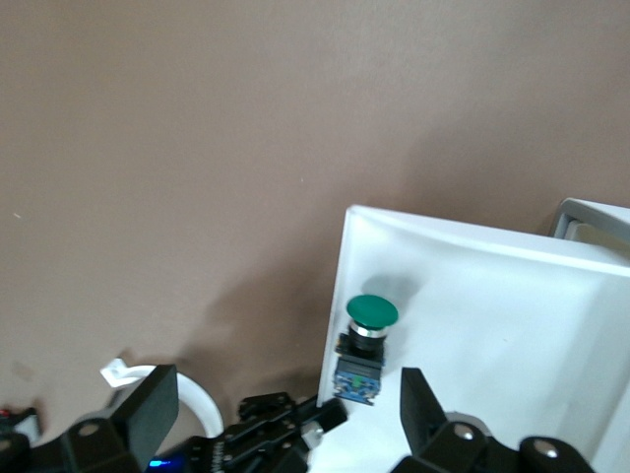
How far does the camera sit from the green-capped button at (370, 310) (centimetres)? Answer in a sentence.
The green-capped button at (370, 310) lies at roughly 28.0 cm from the camera.
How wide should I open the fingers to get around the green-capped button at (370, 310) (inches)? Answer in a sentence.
The green-capped button at (370, 310) is approximately 1.5 in in width.
